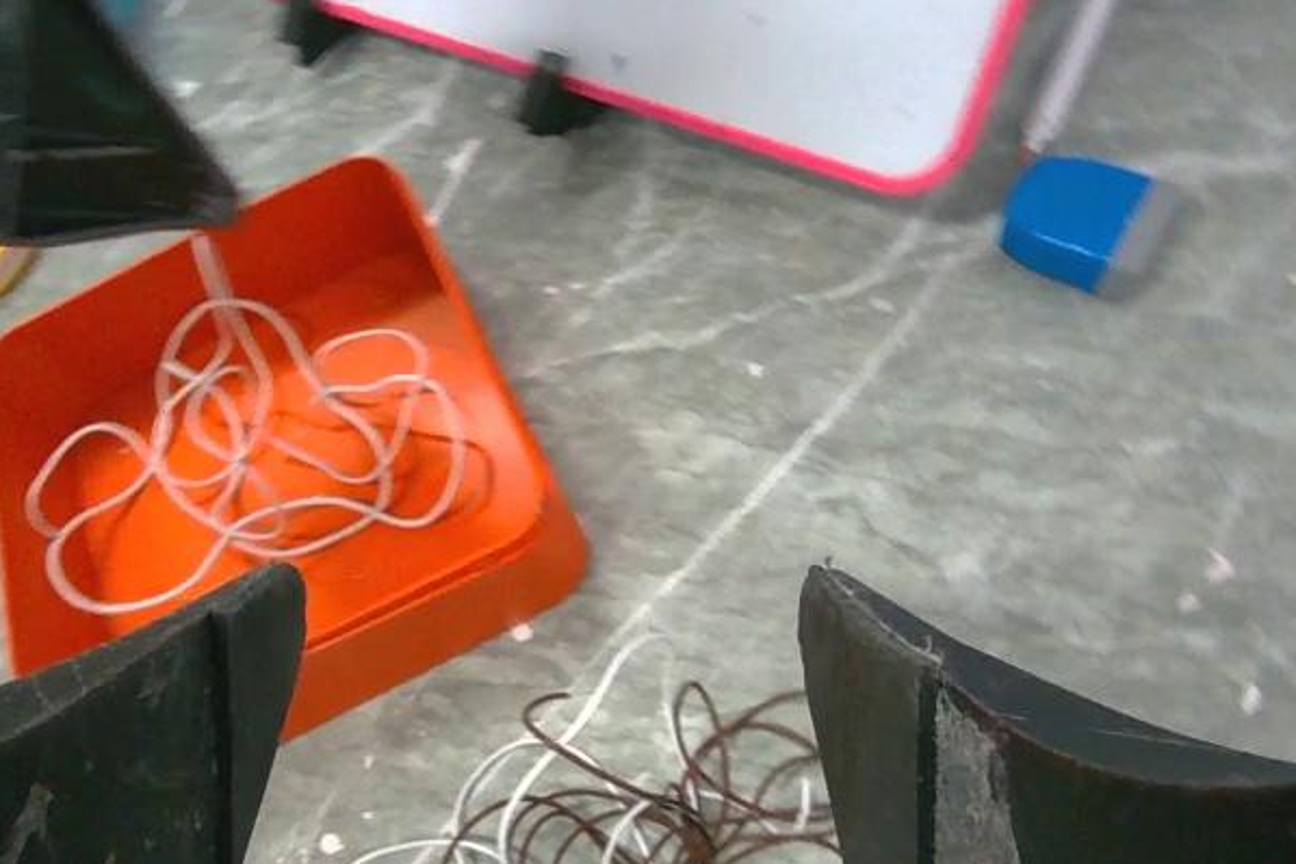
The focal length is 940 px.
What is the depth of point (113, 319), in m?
0.379
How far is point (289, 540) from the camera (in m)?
0.364
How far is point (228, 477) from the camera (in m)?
0.381
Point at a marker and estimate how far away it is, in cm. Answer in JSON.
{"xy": [1069, 72], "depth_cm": 37.4}
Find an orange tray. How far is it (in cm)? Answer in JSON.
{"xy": [417, 592], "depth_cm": 28.5}
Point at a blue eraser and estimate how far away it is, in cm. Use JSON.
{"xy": [1086, 217], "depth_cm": 33.1}
